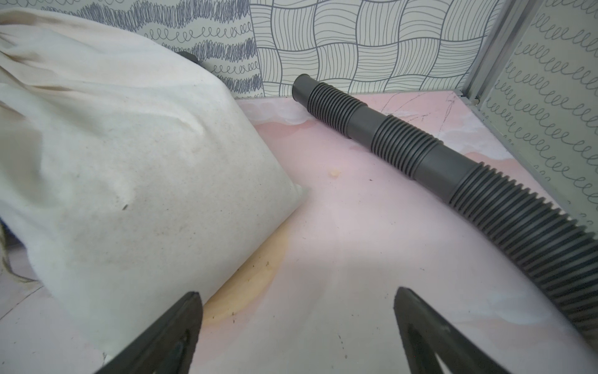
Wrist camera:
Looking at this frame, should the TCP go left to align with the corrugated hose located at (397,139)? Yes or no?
No.
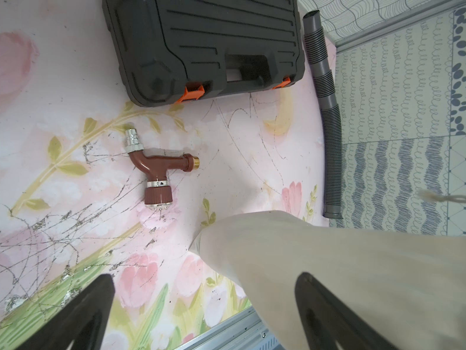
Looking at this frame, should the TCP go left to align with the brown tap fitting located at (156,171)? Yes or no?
Yes.
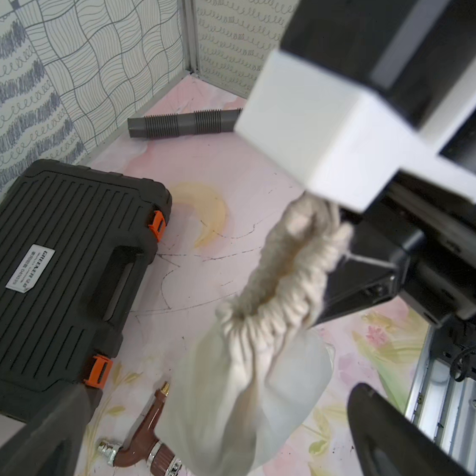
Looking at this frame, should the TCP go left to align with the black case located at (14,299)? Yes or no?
Yes.
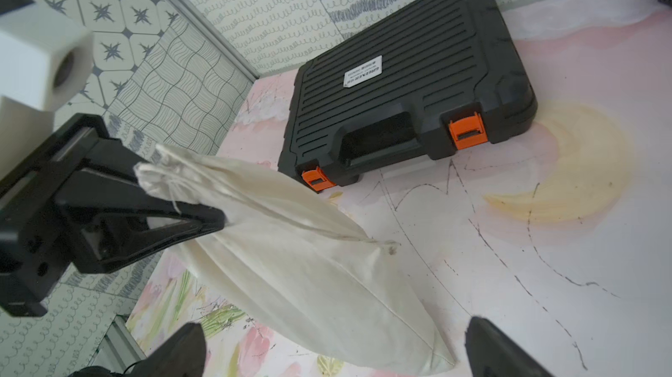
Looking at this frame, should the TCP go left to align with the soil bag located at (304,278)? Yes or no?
Yes.
